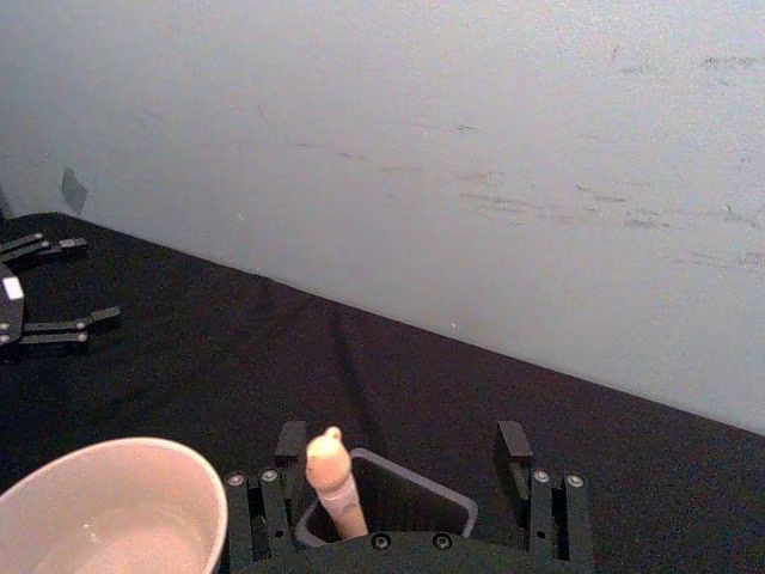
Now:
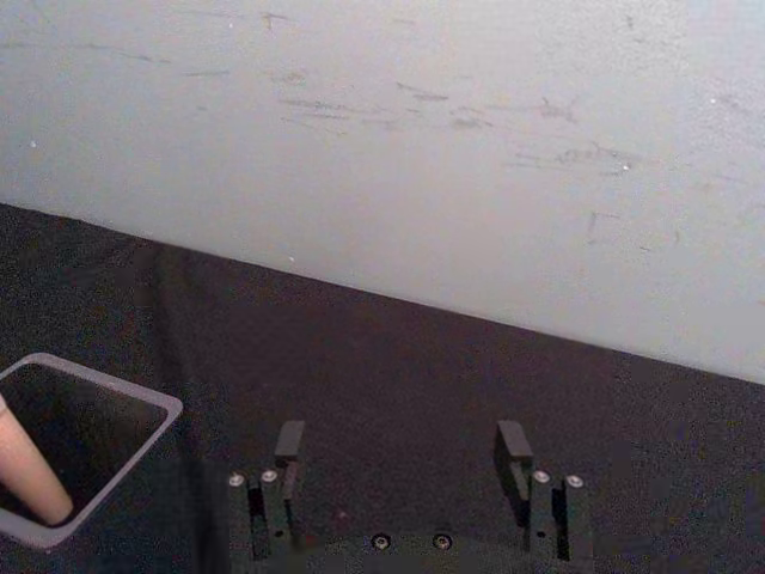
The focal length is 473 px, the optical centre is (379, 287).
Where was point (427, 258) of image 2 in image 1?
[588, 336]
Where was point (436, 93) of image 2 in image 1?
[615, 196]
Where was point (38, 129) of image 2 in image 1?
[247, 205]
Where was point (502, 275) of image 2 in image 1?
[665, 358]
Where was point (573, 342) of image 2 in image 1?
[740, 430]
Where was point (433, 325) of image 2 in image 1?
[593, 401]
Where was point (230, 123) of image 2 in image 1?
[413, 210]
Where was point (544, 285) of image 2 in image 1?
[710, 371]
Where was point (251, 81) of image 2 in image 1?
[438, 178]
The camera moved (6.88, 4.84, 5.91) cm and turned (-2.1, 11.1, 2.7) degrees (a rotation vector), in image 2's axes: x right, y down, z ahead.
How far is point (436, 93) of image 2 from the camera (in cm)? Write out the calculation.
In image 1: (615, 196)
Lens distortion: small
Without the rotation = (615, 196) rotated by (2.1, -11.1, -2.7) degrees = (506, 177)
Disparity in y = 177 - 93 = 84 px
Pixels from centre = 177 - 287 = -110 px
Depth = (focal length * move down - pixels from centre * move ahead) / disparity = (473 * 4.84 - (-110) * 5.91) / 84 = (2289.32 - (-650.1)) / 84 = 2939.42 / 84 = 35.0 cm
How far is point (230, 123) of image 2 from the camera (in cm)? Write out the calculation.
In image 1: (413, 210)
Lens distortion: small
Without the rotation = (413, 210) rotated by (2.1, -11.1, -2.7) degrees = (317, 192)
Disparity in x = 317 - 230 = 87 px
Pixels from centre = 317 - 379 = -62 px
Depth = (focal length * move right - pixels from centre * move ahead) / disparity = (473 * 6.88 - (-62) * 5.91) / 87 = (3254.24 - (-366.42)) / 87 = 3620.66 / 87 = 41.6 cm
